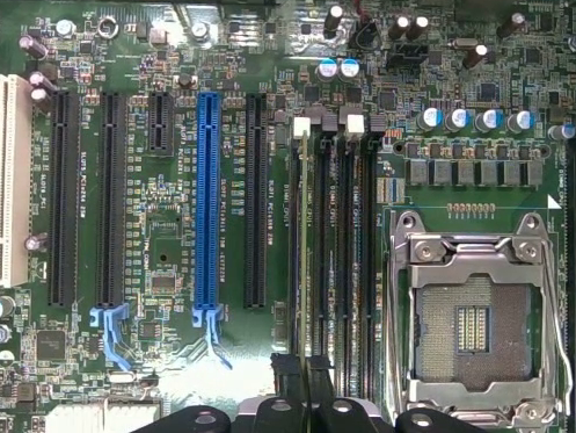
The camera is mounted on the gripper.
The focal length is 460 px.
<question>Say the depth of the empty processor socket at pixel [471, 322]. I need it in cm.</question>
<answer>About 20.1 cm.</answer>
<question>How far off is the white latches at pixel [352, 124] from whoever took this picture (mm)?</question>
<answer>About 181 mm.</answer>
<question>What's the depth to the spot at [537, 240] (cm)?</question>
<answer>About 20.1 cm.</answer>
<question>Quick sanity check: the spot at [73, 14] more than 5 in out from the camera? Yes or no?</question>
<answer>Yes.</answer>
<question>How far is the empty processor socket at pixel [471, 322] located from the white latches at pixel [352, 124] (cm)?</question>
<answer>About 10.0 cm.</answer>
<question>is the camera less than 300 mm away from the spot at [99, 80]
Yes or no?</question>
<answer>Yes.</answer>
